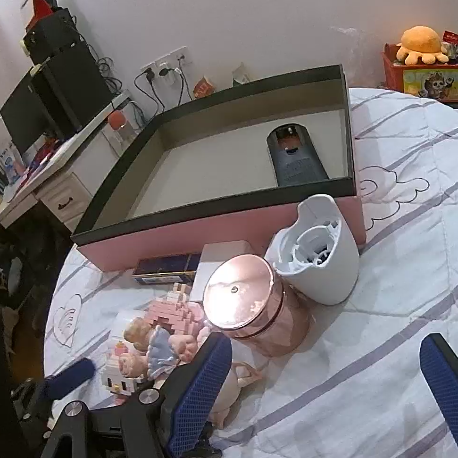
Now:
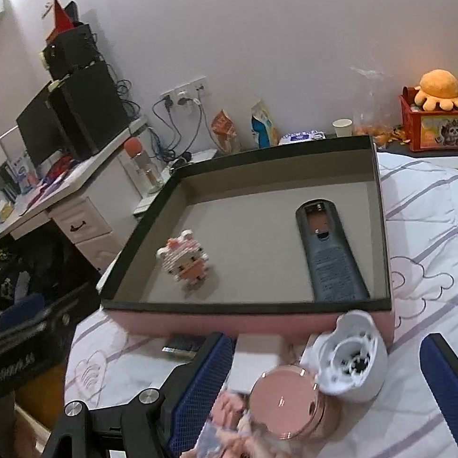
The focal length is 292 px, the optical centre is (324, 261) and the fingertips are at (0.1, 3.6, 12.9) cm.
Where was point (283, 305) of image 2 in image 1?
[244, 196]
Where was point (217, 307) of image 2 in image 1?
[181, 211]
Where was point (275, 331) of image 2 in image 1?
[239, 235]
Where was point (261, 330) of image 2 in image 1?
[225, 235]
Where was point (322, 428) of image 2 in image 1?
[289, 335]
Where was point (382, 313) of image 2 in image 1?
[347, 198]
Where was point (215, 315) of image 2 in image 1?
[180, 223]
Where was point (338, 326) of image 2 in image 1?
[300, 214]
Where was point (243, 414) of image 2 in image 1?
[204, 324]
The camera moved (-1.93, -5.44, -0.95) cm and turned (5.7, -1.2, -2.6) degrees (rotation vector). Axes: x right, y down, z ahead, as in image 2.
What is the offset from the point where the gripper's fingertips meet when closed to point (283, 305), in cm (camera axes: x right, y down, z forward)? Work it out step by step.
Same point in image 1: (244, 196)
Lens distortion: small
Corrected for the turn = (244, 196) rotated by (-5.7, 1.2, 2.6) degrees = (254, 223)
Disparity in y = 223 - 305 = -82 px
Pixels from centre = 223 - 261 = -38 px
Depth = (focal length · move down - pixels from centre · move ahead) / disparity = (292 · (-5.44) - (-38) · (-0.95)) / (-82) = (-1588.48 - 36.1) / (-82) = -1624.58 / (-82) = 19.8 cm
Right of the camera = (x - centre x) · depth / focal length = (283 - 324) · 19.8 / 292 = -2.8 cm
Down from the camera = (y - centre y) · depth / focal length = (305 - 261) · 19.8 / 292 = 3.0 cm
Offset = (right, down, depth) - fingertips = (-2.8, 3.0, 19.8) - (0.1, 3.6, 12.9) = (-2.9, -0.6, 6.9) cm
Between the fingers? no
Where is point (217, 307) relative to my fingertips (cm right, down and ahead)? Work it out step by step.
Same point in image 1: (181, 211)
Lens distortion: too large to triangulate
Estimated depth ≈ 20.2 cm
Right of the camera ≈ -7.9 cm
Down from the camera ≈ 3.3 cm
Offset = (right, down, depth) - fingertips = (-7.9, 3.3, 20.2) - (0.1, 3.6, 12.9) = (-8.0, -0.3, 7.3) cm
Between the fingers? no
